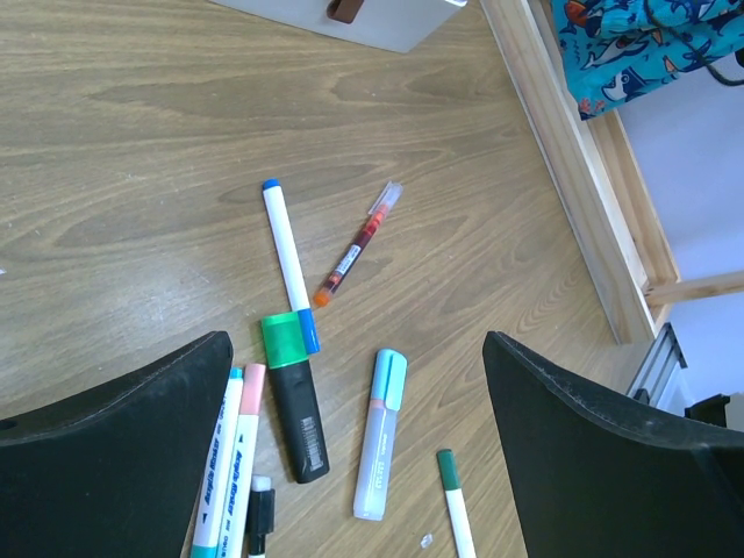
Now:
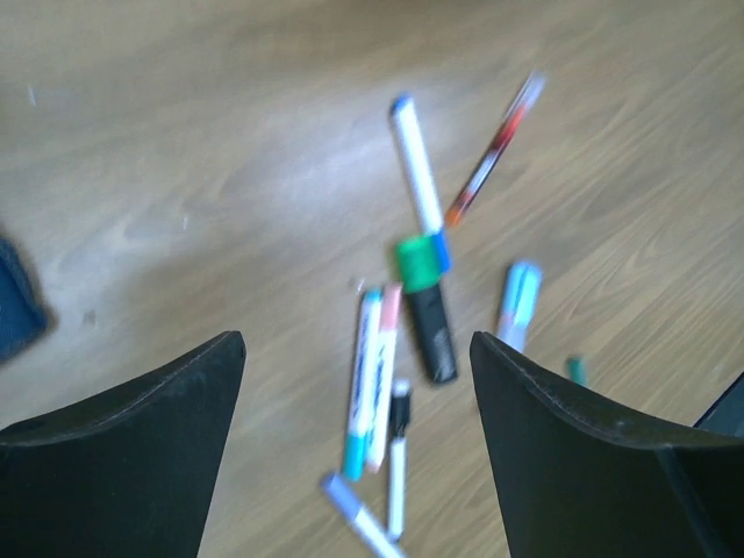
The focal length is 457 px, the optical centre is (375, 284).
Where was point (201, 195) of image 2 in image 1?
[28, 244]
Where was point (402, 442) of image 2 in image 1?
[262, 556]
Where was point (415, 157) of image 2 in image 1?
[284, 235]
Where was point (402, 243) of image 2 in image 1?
[269, 317]
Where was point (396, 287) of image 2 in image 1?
[260, 366]
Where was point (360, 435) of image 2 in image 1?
[210, 549]
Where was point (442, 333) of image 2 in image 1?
[311, 417]
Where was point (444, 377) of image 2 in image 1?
[313, 469]
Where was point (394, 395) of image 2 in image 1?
[255, 493]
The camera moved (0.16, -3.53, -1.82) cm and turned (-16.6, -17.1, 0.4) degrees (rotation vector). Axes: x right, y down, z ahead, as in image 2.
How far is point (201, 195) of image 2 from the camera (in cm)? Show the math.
In image 1: (28, 244)
Lens distortion: small
With the camera's turn undone = (28, 244) rotated by (16.6, 17.1, -0.4) degrees = (193, 122)
Disparity in y = 122 - 195 = -73 px
Pixels from centre = 122 - 284 = -162 px
Depth = (focal length * move down - pixels from centre * move ahead) / disparity = (457 * (-3.53) - (-162) * (-1.82)) / (-73) = (-1613.21 - 294.84) / (-73) = -1908.05 / (-73) = 26.1 cm
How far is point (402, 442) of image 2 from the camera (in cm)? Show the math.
In image 1: (262, 556)
Lens distortion: small
With the camera's turn undone = (262, 556) rotated by (16.6, 17.1, -0.4) degrees = (407, 395)
Disparity in y = 395 - 442 = -47 px
Pixels from centre = 395 - 284 = 111 px
Depth = (focal length * move down - pixels from centre * move ahead) / disparity = (457 * (-3.53) - 111 * (-1.82)) / (-47) = (-1613.21 - (-202.02)) / (-47) = -1411.19 / (-47) = 30.0 cm
